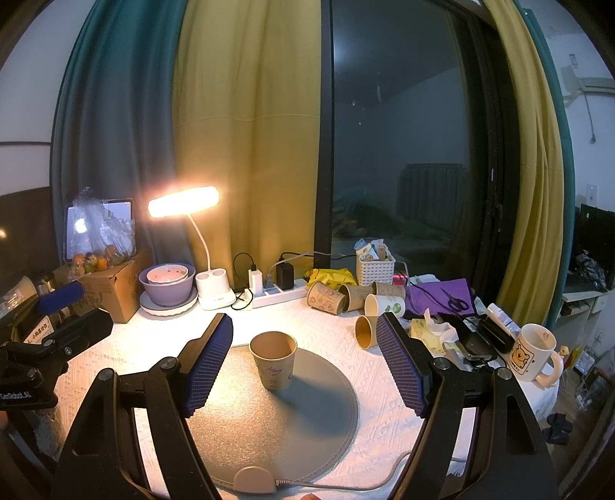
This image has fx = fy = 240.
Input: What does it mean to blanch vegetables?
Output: Boil briefly, then cool in ice water.
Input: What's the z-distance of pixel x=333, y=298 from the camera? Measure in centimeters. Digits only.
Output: 56.8
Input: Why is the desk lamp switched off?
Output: The desk lamp isn't off; it's lit.
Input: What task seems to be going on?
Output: The gripper seems to be approaching a paper cup, perhaps to pick it up.
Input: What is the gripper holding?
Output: Nothing; its jaws are open.
